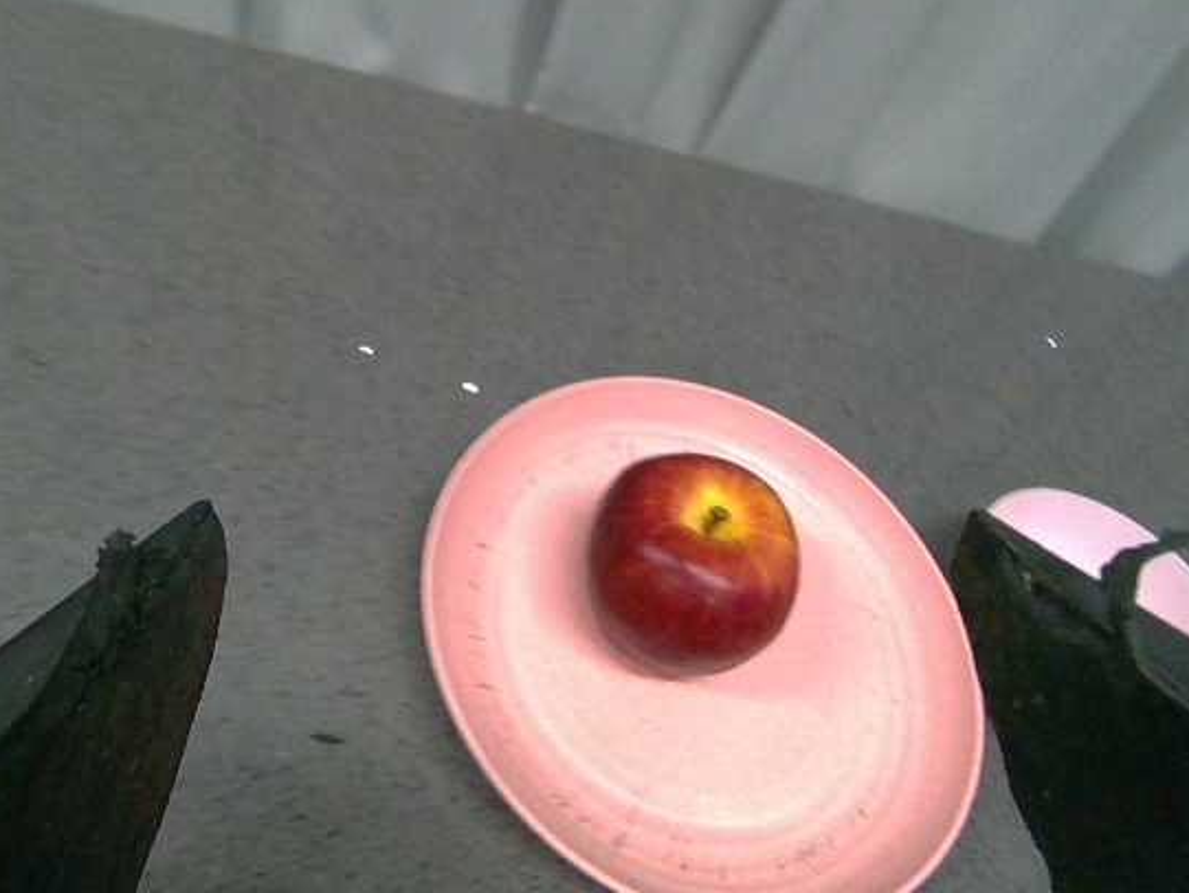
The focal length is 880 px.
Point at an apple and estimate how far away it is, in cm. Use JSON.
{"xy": [691, 557], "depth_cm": 29.8}
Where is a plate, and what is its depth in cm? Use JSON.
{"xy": [818, 766], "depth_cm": 33.3}
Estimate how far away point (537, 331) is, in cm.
46.6
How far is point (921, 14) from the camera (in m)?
0.529
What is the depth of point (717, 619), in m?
0.295
